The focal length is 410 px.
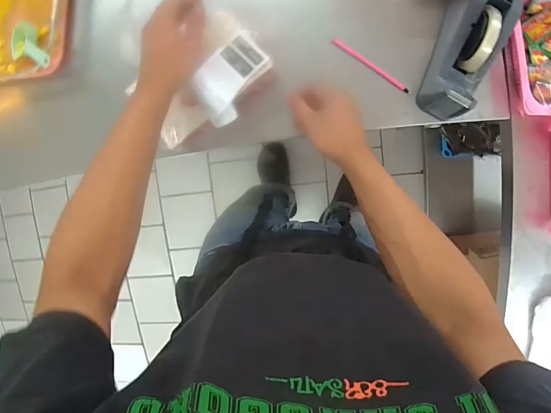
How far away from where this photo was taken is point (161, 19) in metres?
0.42

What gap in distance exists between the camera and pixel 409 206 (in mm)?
424

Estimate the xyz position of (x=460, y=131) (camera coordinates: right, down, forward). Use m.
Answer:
(0.537, -0.223, 1.096)

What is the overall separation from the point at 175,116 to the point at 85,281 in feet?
0.86

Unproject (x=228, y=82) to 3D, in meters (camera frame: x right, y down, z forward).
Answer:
(-0.057, -0.149, 0.473)

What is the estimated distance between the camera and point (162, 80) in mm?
414

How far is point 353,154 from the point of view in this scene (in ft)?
1.52

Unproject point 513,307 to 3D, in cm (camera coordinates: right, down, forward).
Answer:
(39.9, 16.6, 58.8)

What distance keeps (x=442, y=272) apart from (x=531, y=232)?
0.30 metres

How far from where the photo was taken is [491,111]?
0.54m

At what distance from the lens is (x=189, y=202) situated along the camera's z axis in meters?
1.43

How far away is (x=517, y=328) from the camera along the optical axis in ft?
1.97

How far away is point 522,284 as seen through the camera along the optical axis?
58.2 centimetres

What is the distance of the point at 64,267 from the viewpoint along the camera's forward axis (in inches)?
12.08
